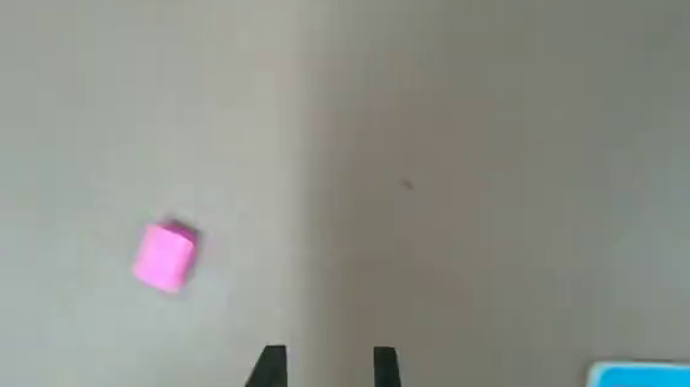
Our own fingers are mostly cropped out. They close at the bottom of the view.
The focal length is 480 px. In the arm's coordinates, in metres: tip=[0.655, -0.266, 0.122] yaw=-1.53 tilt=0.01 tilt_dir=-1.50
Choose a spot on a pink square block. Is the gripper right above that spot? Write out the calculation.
Pink square block: pixel (169, 249)
Going straight down, the gripper lands at: (342, 275)
Offset right in the image ~ -0.096 m
Offset up in the image ~ 0.018 m
Image right, in the arm's axes = (cos(yaw), sin(yaw)) = (cos(-1.53), sin(-1.53)) = (0.041, -0.999)
Image up, in the arm's axes = (-sin(yaw), cos(yaw)) = (0.999, 0.041)
Move = offset right * image right + offset up * image up = -0.096 * (0.041, -0.999) + 0.018 * (0.999, 0.041) = (0.014, 0.097) m
New position = tip + move = (0.655, -0.266) + (0.014, 0.097) = (0.669, -0.169) m
Length of the move = sqrt(0.014**2 + 0.097**2) = 0.098 m
Lined up (within 0.02 m)? 0.098 >= 0.02, so no
